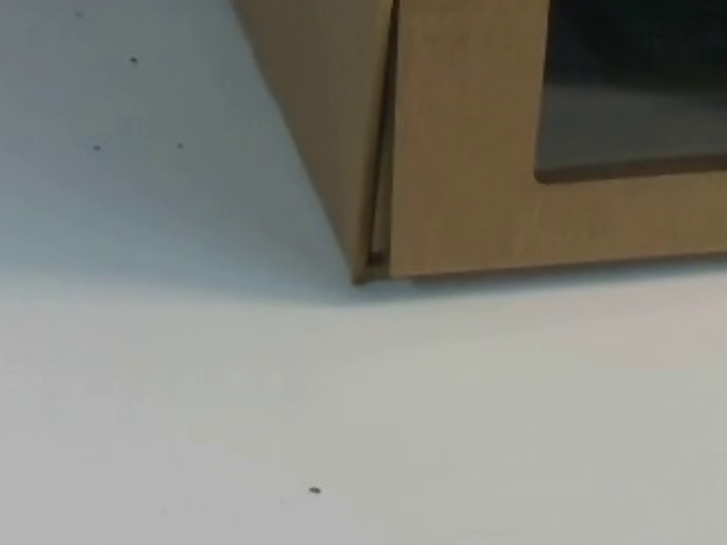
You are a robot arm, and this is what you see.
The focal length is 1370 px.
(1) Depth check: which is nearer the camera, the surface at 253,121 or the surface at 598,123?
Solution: surface at 598,123
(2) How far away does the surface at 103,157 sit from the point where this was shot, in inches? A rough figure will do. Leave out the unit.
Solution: 20
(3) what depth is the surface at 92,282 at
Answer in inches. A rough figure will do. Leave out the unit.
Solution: 17
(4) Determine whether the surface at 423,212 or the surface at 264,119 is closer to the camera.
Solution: surface at 423,212
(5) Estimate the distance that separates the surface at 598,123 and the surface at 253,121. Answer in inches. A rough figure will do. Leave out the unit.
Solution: 6
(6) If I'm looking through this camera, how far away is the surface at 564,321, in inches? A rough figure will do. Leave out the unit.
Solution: 17
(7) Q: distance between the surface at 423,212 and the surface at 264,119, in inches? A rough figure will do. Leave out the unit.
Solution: 5
